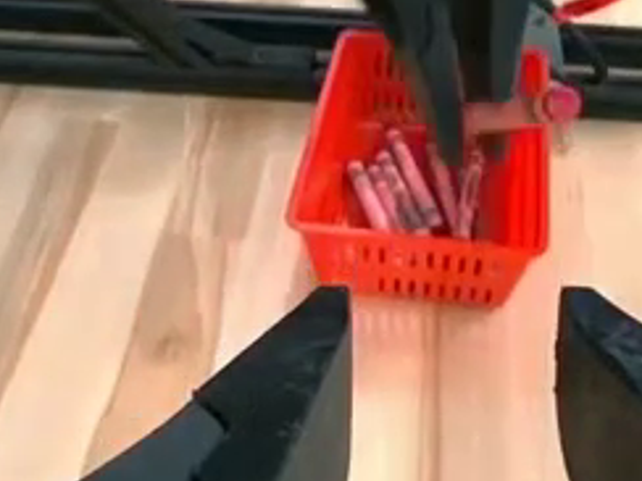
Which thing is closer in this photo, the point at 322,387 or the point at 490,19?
the point at 322,387

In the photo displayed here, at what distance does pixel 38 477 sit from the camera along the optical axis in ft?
1.156

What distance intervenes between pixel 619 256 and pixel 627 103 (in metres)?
0.112

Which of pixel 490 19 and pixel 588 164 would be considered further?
pixel 588 164

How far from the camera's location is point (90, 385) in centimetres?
38.0

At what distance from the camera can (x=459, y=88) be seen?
0.251 m

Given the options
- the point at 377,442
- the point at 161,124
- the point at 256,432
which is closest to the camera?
the point at 256,432

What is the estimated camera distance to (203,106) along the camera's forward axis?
512mm

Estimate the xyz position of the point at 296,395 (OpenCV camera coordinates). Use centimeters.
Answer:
(-0.2, 1.4, 7.6)

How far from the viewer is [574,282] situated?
0.412 meters

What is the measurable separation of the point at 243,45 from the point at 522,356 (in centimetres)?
24.8

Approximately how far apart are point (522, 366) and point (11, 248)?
0.254 metres

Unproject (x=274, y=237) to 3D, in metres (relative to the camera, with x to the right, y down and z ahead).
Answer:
(-0.022, -0.002, 0.438)

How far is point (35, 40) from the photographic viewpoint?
534 mm

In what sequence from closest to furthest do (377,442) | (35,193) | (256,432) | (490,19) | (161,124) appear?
(256,432), (490,19), (377,442), (35,193), (161,124)

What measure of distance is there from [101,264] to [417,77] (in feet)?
0.759

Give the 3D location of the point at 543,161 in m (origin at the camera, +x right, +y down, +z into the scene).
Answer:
(0.103, -0.037, 0.388)

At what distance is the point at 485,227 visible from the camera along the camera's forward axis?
41.4 cm

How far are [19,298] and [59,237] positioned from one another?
0.040m

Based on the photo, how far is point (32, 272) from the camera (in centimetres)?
42.6

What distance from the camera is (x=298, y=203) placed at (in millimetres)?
378
